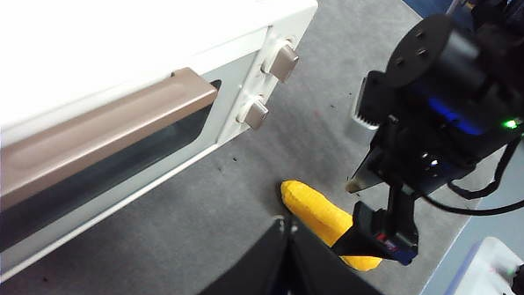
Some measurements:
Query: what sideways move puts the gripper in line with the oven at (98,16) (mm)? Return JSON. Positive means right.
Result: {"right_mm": -112}
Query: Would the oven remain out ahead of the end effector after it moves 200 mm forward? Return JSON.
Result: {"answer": false}
